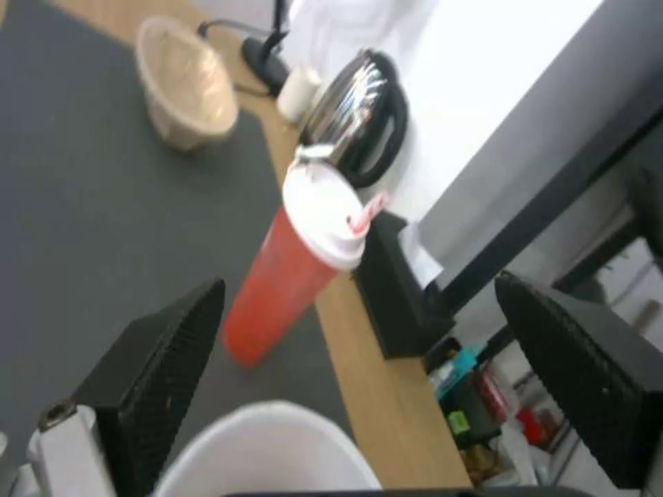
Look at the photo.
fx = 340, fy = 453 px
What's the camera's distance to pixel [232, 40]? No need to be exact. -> About 33 inches.
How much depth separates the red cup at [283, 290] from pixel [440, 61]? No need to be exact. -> About 15 inches.
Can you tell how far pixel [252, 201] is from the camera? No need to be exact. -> About 22 inches.
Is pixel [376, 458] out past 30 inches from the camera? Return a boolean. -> False
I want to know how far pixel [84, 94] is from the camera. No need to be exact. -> About 17 inches.
